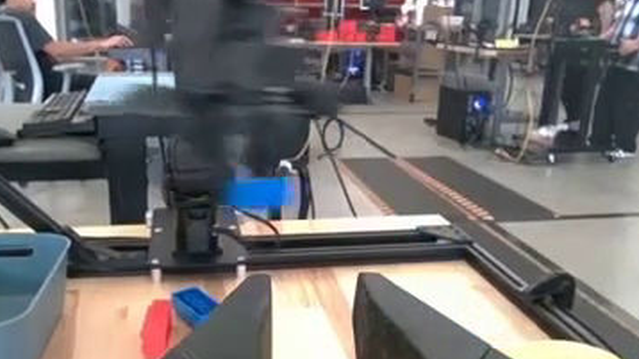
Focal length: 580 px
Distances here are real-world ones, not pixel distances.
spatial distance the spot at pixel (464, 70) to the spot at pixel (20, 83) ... 3.74 meters
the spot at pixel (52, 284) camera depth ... 0.53 meters
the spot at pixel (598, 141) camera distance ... 4.97 meters
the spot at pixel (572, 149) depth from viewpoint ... 5.03 meters
